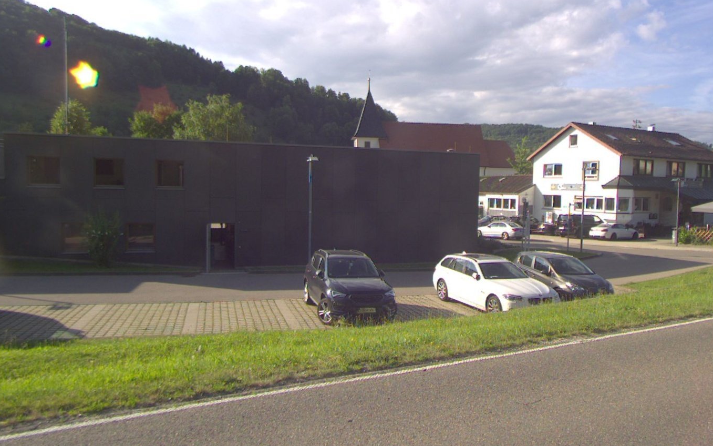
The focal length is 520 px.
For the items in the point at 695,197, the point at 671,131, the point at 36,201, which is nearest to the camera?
the point at 36,201

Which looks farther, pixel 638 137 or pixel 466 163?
pixel 638 137

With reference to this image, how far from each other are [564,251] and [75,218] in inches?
947

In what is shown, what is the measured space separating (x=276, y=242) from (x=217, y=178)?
13.1 ft

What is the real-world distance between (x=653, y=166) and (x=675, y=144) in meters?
6.14

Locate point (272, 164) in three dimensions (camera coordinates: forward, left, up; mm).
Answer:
(24847, 4000, 2694)

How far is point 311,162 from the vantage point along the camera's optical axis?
25.4 metres

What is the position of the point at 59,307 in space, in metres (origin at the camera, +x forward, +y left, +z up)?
(13.47, 7.59, -2.08)

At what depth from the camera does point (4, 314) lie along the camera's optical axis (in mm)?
12714

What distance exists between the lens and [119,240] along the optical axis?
22298 millimetres

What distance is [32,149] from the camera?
877 inches

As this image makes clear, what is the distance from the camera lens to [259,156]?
2466 cm

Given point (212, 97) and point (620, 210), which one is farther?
point (212, 97)

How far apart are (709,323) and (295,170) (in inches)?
786

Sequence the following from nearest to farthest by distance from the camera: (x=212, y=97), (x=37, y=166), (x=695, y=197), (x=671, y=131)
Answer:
1. (x=37, y=166)
2. (x=695, y=197)
3. (x=671, y=131)
4. (x=212, y=97)

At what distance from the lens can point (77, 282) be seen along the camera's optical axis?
692 inches

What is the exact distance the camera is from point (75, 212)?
74.7ft

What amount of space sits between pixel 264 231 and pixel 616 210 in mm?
32933

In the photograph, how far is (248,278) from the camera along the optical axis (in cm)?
1923

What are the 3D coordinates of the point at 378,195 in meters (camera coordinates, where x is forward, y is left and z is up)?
(26.41, -1.15, 1.34)

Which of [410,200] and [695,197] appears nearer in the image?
[410,200]

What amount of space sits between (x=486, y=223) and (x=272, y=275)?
1068 inches

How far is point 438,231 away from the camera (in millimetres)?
27455
